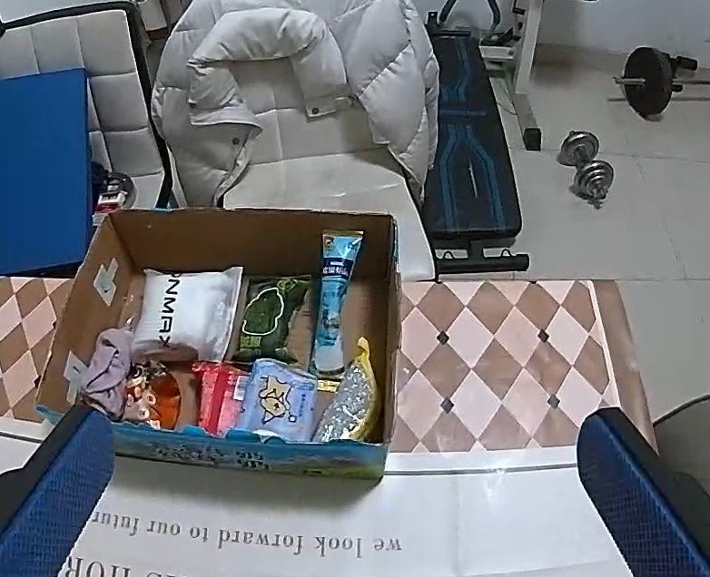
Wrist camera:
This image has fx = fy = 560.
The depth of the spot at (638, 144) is 1917 mm.
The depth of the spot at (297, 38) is 1002 mm.
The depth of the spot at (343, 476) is 527 mm.
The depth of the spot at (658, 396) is 1314 mm.
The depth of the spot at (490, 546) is 486 mm.
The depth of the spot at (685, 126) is 2000 mm.
